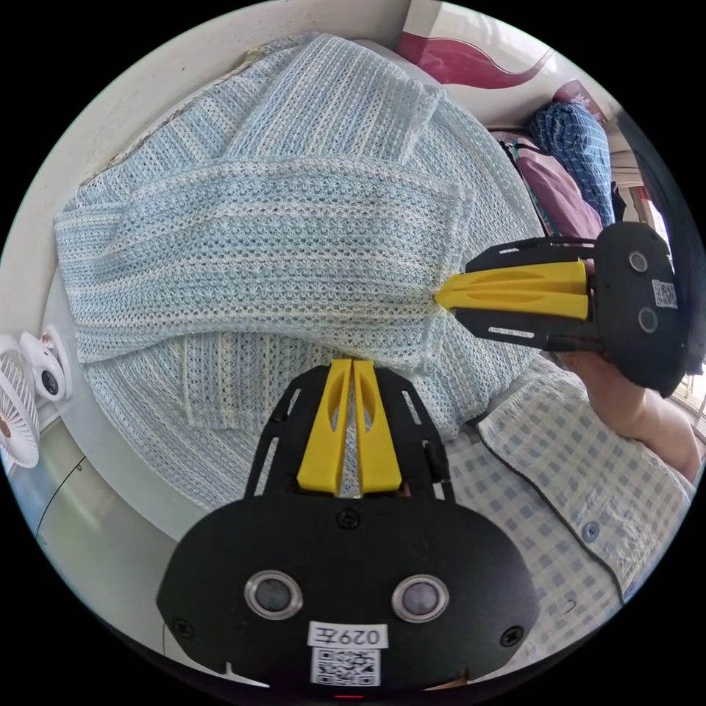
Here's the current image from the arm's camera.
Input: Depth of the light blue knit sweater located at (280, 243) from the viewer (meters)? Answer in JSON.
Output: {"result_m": 0.185}
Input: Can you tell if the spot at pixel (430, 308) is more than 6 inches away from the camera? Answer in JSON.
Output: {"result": true}
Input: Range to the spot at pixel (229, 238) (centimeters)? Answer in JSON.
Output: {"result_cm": 17.1}
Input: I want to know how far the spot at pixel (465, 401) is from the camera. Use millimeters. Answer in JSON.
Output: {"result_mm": 281}
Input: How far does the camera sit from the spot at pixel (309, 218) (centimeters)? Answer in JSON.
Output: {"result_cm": 18.3}
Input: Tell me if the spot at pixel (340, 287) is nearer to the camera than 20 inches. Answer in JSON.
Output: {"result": true}
